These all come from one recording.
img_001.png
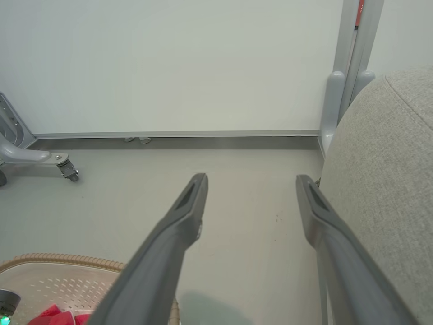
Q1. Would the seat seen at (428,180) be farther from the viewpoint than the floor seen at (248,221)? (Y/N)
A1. N.

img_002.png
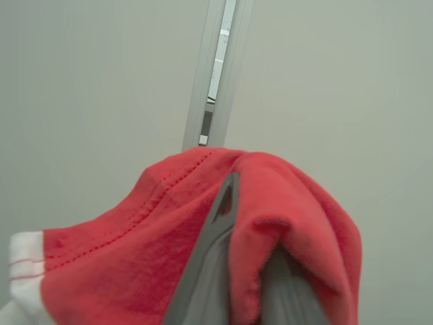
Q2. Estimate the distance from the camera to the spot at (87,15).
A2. 516mm.

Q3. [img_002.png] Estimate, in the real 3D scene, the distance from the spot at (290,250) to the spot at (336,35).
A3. 690mm.

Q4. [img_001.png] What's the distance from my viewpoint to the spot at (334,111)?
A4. 531mm.

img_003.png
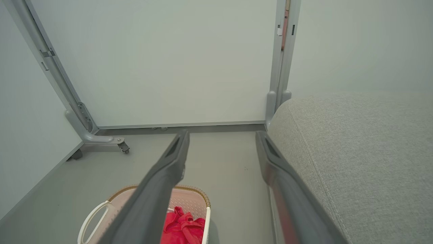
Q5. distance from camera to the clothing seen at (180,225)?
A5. 447mm.

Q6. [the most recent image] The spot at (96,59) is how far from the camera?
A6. 729mm.

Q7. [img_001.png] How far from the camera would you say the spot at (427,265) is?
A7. 103mm.

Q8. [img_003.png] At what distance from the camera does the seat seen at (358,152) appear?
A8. 263mm.

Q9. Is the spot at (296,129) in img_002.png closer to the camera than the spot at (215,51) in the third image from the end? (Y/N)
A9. N.

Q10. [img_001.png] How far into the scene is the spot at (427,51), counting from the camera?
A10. 414mm.

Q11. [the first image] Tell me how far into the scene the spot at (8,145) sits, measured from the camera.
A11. 686mm.

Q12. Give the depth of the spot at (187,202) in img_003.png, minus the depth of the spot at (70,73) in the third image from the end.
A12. -136mm.

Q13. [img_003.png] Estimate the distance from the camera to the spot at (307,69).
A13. 696mm.

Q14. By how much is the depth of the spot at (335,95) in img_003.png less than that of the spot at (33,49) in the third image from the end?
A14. 179mm.

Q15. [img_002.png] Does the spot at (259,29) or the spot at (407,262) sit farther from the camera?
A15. The spot at (407,262).

